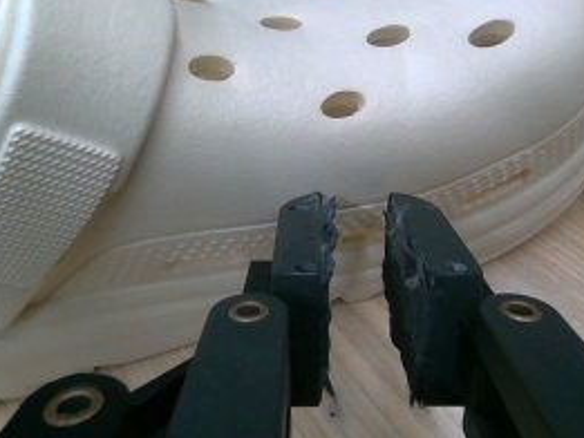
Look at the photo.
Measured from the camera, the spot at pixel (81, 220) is 0.102m away.
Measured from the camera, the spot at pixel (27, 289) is 0.104m away.
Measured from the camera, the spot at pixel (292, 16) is 0.117m away.
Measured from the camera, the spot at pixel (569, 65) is 0.101m away.
